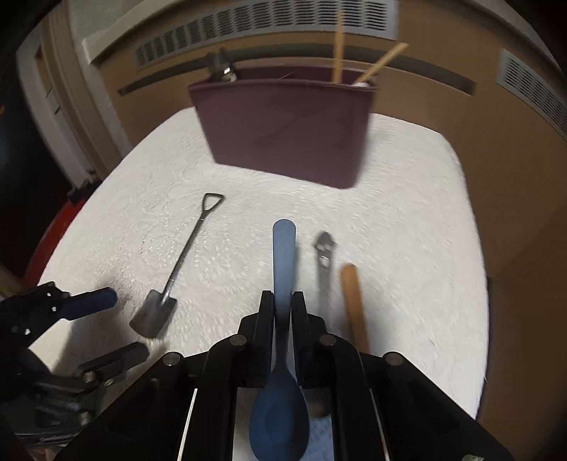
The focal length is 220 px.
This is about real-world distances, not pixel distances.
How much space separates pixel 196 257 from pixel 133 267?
0.234 feet

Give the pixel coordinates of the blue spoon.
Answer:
(284, 262)

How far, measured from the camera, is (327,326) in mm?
135

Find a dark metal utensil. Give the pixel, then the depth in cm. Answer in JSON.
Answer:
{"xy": [324, 262], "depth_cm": 16.2}

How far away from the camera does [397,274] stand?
15.0 centimetres

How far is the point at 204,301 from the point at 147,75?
23.10 inches

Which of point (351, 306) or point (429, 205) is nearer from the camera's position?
point (351, 306)

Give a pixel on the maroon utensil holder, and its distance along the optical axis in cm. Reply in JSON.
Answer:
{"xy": [287, 131], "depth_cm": 17.6}

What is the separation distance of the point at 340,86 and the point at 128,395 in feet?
0.657

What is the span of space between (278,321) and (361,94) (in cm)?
16.2

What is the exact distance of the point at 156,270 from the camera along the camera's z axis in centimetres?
17.2

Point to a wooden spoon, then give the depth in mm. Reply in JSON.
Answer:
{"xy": [354, 305], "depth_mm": 135}

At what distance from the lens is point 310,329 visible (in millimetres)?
86

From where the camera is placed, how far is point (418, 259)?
15.5 centimetres

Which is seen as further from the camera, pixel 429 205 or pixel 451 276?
pixel 429 205

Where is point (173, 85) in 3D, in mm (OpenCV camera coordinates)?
(-260, -372, 379)

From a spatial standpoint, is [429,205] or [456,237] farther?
[429,205]

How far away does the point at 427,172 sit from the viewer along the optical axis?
21.5 cm

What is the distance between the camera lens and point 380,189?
202mm

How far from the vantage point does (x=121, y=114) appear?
48.4 centimetres

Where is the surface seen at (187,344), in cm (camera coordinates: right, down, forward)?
(-6.8, 7.5, 13.4)
